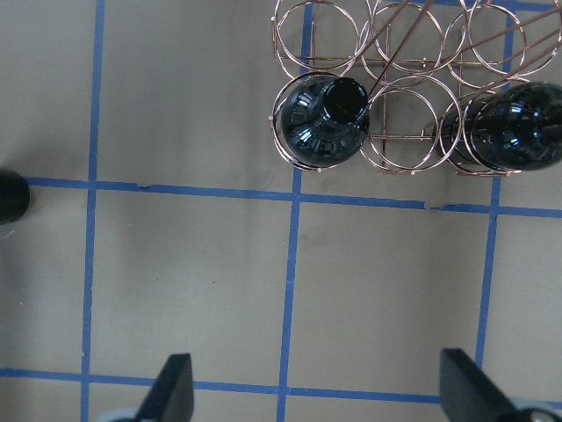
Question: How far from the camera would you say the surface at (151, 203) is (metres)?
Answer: 0.487m

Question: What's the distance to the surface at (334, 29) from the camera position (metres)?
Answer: 0.472m

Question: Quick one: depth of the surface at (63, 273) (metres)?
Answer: 0.494m

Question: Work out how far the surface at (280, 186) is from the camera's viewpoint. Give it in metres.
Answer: 0.485m

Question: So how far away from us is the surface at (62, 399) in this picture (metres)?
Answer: 0.504m

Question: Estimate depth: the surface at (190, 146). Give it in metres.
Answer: 0.482m

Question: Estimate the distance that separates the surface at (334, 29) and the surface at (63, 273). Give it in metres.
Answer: 0.436m

